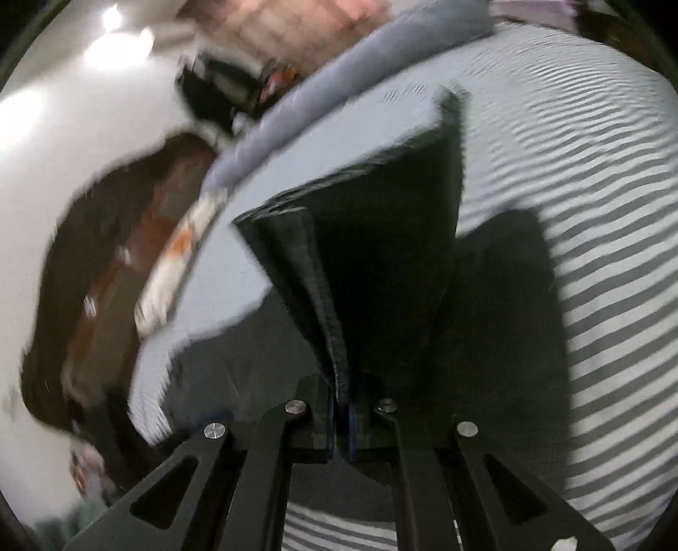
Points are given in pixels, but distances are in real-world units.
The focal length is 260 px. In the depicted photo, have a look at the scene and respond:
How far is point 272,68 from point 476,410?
11.585ft

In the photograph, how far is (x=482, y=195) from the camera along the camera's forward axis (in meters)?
0.212

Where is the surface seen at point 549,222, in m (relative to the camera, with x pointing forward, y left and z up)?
(0.153, -0.171, 0.052)

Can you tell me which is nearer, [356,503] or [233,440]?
[233,440]

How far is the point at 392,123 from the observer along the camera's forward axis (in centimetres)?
42.0

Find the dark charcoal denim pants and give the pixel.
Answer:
[373,263]

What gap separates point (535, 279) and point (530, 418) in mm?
93

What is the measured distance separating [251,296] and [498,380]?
1.210ft

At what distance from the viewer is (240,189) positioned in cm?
103.8

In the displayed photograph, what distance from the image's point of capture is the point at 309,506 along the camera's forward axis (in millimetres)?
161

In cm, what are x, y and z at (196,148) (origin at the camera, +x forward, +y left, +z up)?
(163.6, 110.3, 109.8)

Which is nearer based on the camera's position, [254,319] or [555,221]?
[555,221]

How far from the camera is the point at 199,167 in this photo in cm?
159.8

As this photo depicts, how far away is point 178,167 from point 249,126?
85.8 cm

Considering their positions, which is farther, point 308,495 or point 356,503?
point 308,495

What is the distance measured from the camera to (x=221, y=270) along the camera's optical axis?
1.949 ft

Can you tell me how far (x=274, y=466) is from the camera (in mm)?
51

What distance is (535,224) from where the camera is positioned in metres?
0.159
